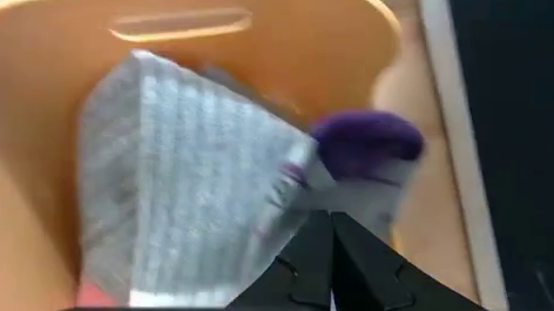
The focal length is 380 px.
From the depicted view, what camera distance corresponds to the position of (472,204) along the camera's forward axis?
8.44 inches

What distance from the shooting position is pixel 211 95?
132 millimetres

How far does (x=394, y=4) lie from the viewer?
23.3 cm

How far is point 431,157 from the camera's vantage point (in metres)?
0.227

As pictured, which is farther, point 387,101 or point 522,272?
point 387,101

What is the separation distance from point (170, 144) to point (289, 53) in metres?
0.061

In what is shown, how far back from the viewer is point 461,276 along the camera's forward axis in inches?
8.62

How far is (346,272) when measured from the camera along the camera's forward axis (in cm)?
7.7

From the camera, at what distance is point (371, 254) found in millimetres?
75

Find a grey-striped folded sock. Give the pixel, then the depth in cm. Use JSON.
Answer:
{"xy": [178, 190], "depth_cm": 13.0}

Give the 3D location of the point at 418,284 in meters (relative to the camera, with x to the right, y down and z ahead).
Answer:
(0.024, 0.022, 0.063)

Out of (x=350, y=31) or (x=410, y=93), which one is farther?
(x=410, y=93)

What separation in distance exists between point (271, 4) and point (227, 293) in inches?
3.93

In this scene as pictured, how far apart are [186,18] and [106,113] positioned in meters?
0.044

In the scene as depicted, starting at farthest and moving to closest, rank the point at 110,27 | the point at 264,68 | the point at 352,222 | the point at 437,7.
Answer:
the point at 437,7 > the point at 264,68 > the point at 110,27 > the point at 352,222

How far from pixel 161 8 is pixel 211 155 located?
48mm

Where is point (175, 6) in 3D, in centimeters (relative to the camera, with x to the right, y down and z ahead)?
(-3.1, -4.6, 11.9)

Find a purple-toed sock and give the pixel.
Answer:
(366,148)

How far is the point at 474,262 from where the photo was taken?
21.9 cm
